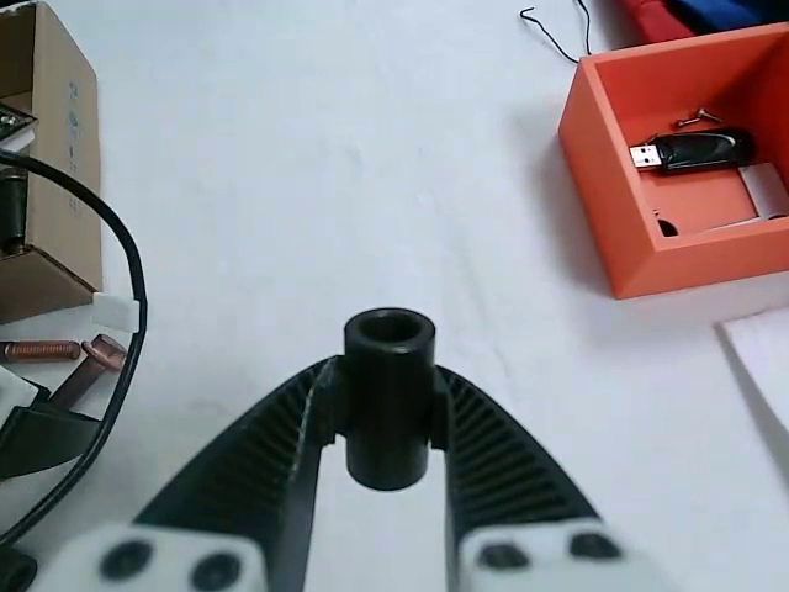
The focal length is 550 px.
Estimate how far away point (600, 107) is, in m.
0.24
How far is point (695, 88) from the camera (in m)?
0.28
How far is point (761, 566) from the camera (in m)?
0.21
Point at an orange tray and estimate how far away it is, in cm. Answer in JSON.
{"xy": [690, 173], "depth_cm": 27.5}
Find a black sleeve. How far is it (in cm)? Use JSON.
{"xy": [388, 408], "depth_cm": 12.7}
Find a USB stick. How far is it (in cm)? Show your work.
Pixel: (690, 148)
Opposite edges: (690, 132), (693, 171)
Span in the image = √((693 - 690)² + (171 - 132)²) = 39 px
Real span ≈ 2.0 cm
Depth = focal length · real span / span in the image = 550 · 2.0 / 39 = 28.2 cm
